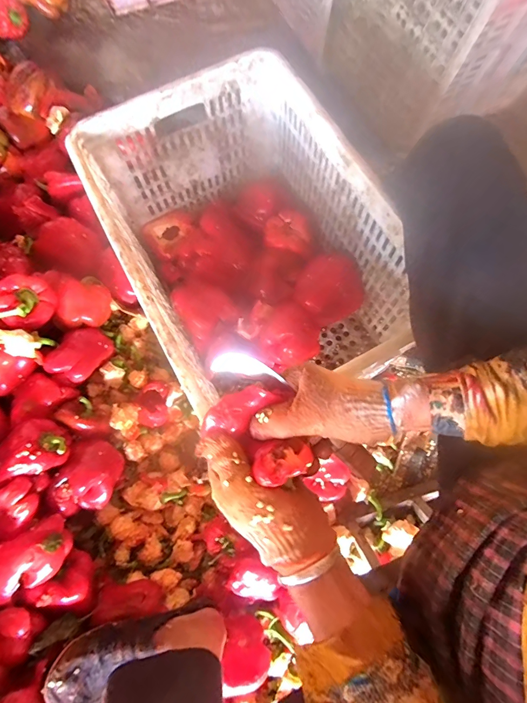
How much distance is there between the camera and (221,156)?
0.726 metres

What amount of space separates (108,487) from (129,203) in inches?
20.27

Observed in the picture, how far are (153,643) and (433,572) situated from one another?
426mm

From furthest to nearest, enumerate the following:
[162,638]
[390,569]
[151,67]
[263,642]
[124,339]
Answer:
[151,67], [124,339], [263,642], [162,638], [390,569]

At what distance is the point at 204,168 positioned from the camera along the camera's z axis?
0.726m

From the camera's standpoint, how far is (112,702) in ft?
1.270

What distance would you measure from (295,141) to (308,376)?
19.44 inches

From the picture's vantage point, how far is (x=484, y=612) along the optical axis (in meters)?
0.255

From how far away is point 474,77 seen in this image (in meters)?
0.686

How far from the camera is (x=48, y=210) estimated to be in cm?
75.1

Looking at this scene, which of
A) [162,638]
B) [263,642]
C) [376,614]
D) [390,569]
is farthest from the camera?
[263,642]

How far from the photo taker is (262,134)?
0.711 metres

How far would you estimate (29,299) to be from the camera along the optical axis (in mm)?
603

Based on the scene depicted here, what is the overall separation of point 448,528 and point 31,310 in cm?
65.1

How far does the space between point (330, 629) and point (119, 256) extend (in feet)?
1.481

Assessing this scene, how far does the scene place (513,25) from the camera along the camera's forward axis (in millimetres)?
607

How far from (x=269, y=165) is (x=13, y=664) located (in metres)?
0.922

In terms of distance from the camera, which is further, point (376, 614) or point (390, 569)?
point (390, 569)

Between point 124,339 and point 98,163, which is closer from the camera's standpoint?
point 98,163

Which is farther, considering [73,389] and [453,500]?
[73,389]

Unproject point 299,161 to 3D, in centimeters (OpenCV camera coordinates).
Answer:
(6.4, -33.6, 65.1)

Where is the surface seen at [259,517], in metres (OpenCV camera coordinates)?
(-0.003, 0.131, 0.290)

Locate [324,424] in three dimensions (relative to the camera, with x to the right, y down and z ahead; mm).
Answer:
(50, 59, 300)
